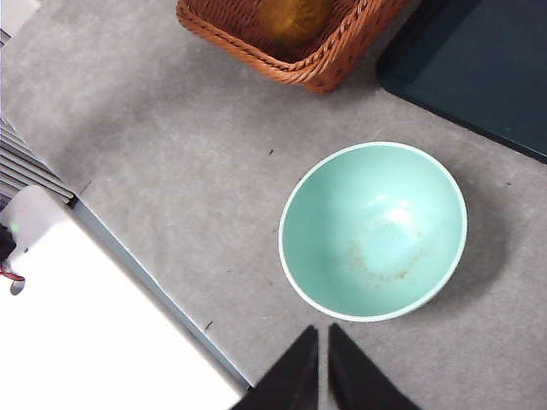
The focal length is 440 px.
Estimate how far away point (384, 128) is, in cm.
36.2
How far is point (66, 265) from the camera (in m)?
0.43
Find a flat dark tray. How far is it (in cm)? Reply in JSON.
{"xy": [528, 79], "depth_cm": 32.9}
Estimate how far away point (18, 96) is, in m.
0.57
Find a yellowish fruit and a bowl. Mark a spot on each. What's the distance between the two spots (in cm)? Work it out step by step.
Yellowish fruit: at (295, 18), depth ≈ 37.6 cm
Bowl: at (372, 232), depth ≈ 33.1 cm
Difference across the image ≈ 19.2 cm
Depth difference = 37.6 - 33.1 = 4.5 cm
Total distance = √(difference across the image² + depth difference²) = √(19.2² + 4.5²) = 19.7 cm
